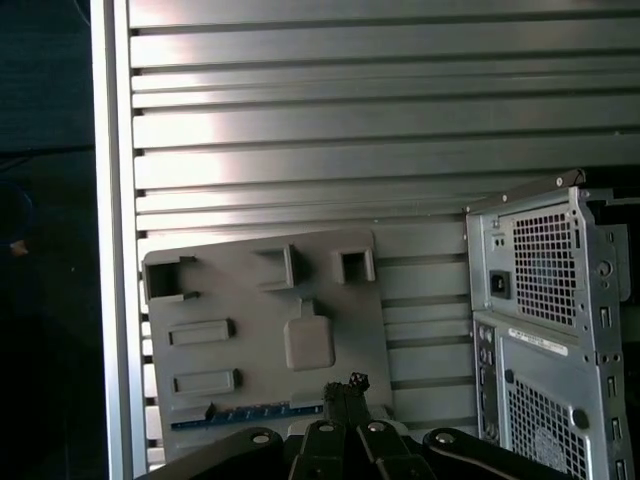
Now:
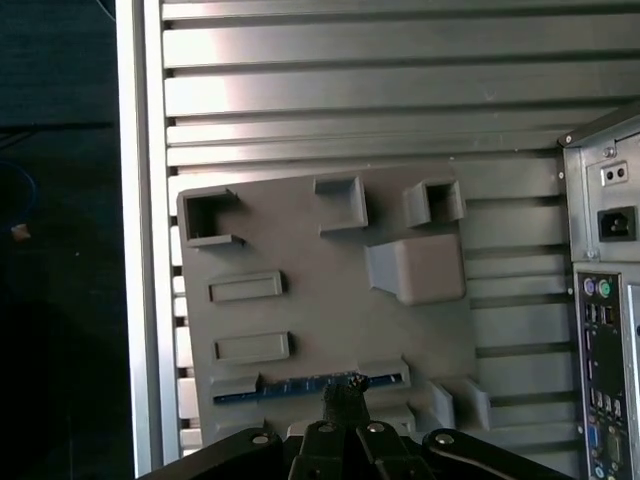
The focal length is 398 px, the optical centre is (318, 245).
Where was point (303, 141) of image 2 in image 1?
[249, 209]
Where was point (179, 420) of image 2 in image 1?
[146, 440]
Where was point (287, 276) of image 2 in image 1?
[234, 323]
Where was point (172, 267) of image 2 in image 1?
[140, 314]
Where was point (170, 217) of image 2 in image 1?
[139, 273]
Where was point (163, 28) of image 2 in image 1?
[133, 114]
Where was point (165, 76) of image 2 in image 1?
[135, 155]
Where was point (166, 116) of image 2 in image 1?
[135, 189]
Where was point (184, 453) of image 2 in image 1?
[151, 467]
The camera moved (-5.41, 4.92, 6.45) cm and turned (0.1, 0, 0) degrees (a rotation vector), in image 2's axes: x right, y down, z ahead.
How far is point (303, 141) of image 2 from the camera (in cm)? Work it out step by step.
Match in image 1: (249, 209)
Lens distortion: small
Without the rotation = (249, 209) rotated by (-0.1, 0, 0) degrees = (249, 210)
Disparity in y = 210 - 141 = 69 px
Pixels from centre = 210 - 245 = -35 px
Depth = (focal length · move down - pixels from centre · move ahead) / disparity = (398 · 4.92 - (-35) · 6.45) / 69 = (1958.16 - (-225.75)) / 69 = 2183.91 / 69 = 31.7 cm
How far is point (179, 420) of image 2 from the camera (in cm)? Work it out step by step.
Match in image 1: (146, 440)
Lens distortion: small
Without the rotation = (146, 440) rotated by (-0.1, 0, 0) degrees = (146, 441)
Disparity in x = 146 - 179 = -33 px
Pixels from centre = 146 - 318 = -172 px
Depth = (focal length · move right - pixels from centre · move ahead) / disparity = (398 · (-5.41) - (-172) · 6.45) / (-33) = (-2153.18 - (-1109.4)) / (-33) = -1043.78 / (-33) = 31.6 cm
